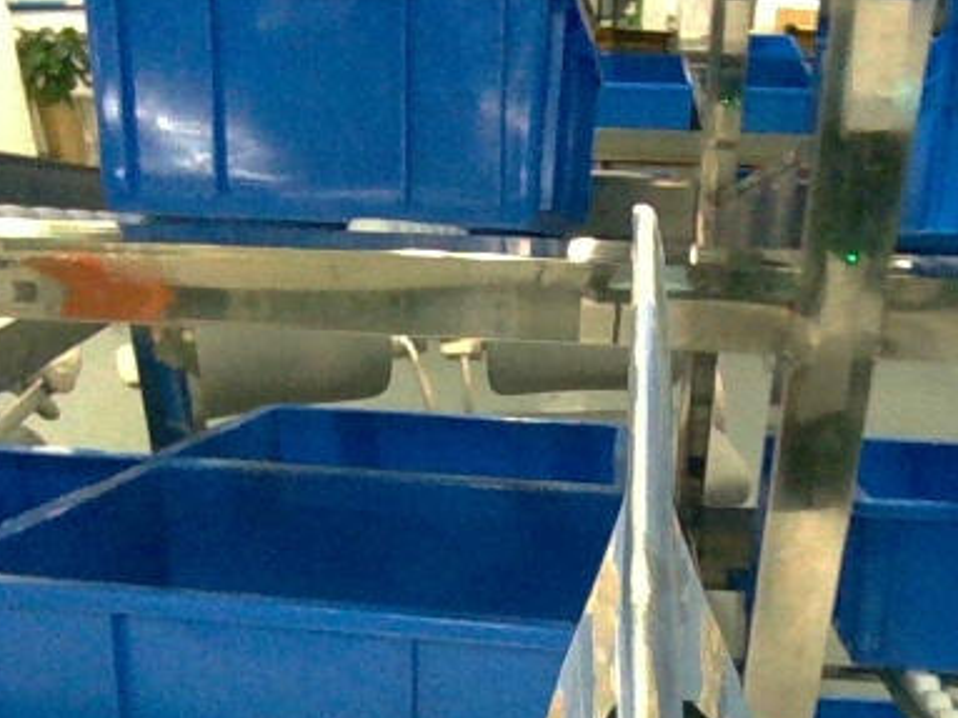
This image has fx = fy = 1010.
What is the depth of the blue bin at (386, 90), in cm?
72.6
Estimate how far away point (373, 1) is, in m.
0.661
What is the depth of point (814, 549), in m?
0.472
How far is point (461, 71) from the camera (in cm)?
67.7
